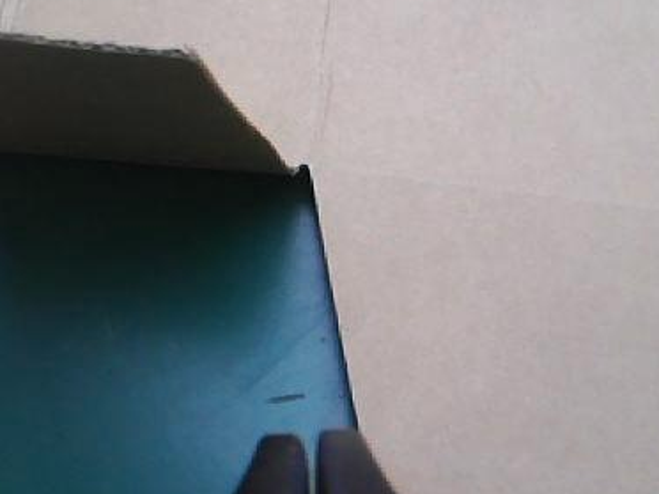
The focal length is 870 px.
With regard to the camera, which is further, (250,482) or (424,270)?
(424,270)

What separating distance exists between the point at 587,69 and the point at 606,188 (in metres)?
0.040

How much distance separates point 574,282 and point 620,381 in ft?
0.095

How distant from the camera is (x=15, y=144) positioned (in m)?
0.244

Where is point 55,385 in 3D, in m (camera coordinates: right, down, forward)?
(-0.072, 0.036, 0.227)

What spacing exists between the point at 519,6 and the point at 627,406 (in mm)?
128

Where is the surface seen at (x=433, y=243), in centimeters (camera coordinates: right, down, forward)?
(2.9, -0.1, 24.4)

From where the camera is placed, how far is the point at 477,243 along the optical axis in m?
0.244

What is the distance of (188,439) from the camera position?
221 mm

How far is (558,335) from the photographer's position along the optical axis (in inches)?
9.20

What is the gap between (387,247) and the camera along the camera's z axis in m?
0.244

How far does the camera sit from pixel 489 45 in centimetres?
27.1

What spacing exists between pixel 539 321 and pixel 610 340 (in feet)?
0.061

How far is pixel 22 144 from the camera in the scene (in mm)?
244

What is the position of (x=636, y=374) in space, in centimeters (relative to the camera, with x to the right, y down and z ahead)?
(7.9, 3.3, 23.0)

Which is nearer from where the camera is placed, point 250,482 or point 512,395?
point 250,482

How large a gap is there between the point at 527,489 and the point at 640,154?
0.337 feet

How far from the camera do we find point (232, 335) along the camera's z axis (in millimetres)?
233

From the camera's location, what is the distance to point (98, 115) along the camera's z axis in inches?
8.30

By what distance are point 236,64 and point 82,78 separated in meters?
0.088

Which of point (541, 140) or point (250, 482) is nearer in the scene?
point (250, 482)
